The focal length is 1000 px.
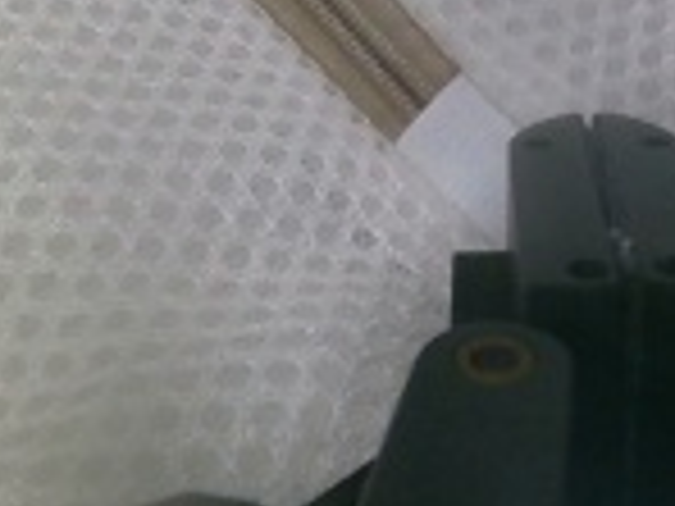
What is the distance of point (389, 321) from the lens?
0.094 metres

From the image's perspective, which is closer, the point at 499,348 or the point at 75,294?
the point at 499,348

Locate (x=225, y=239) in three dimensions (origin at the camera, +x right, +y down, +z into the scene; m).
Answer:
(-0.010, -0.002, 0.098)

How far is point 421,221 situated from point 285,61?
2.4 centimetres

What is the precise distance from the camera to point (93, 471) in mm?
94

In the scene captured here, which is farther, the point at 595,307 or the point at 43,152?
the point at 43,152

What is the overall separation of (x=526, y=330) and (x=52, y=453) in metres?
0.046

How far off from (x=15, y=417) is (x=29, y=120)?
0.028 meters

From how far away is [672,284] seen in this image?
71mm

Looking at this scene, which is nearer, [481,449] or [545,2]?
[481,449]

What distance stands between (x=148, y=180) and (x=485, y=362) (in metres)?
0.043

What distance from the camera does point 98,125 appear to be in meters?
0.101

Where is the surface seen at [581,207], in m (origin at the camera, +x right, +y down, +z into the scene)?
(0.020, -0.004, 0.080)

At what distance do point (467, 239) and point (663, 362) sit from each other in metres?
0.026

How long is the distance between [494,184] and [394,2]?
0.025 metres

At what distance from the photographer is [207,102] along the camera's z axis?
102 millimetres

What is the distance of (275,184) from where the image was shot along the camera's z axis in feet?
0.320

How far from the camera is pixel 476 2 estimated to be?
0.103 meters

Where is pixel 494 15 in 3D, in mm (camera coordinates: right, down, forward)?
(16, -25, 101)

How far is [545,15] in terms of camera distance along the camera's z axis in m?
0.098

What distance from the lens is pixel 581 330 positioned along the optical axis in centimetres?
7.3
